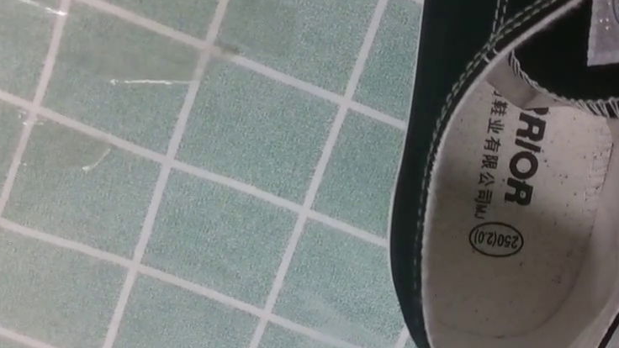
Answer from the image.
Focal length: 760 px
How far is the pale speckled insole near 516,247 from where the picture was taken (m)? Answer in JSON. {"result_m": 0.234}
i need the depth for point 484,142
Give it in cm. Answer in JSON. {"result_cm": 23.1}
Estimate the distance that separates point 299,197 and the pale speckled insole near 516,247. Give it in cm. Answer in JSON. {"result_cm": 7.8}
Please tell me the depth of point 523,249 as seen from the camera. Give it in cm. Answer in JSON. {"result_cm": 23.4}
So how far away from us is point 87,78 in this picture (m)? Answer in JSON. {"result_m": 0.273}
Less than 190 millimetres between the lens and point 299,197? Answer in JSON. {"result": false}
